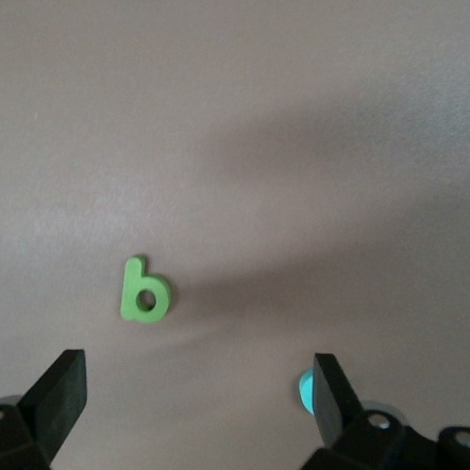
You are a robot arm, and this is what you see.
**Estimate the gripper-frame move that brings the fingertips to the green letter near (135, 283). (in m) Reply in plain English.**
Move 0.036 m left, 0.026 m up and 0.048 m forward.

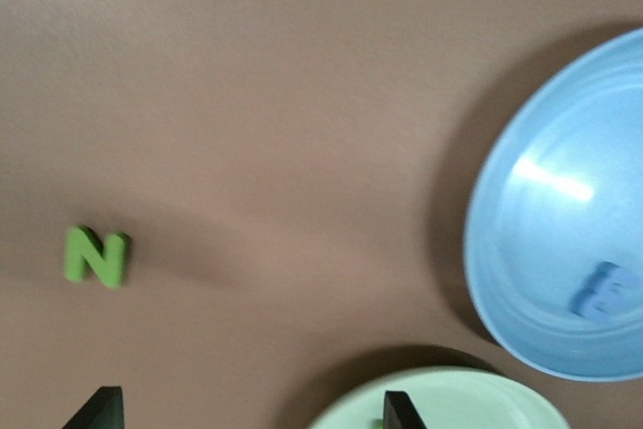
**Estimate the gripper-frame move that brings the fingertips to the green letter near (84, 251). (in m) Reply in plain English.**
Move 0.098 m left, 0.051 m up and 0.082 m forward.

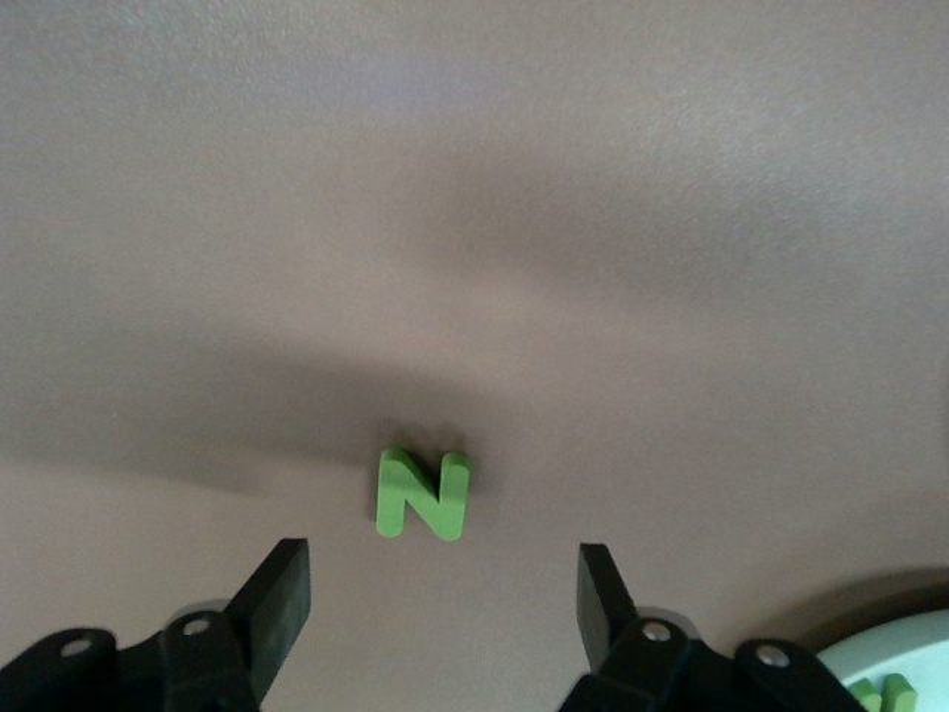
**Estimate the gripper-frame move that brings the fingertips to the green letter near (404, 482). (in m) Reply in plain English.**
Move 0.015 m left, 0.020 m up and 0.027 m forward.

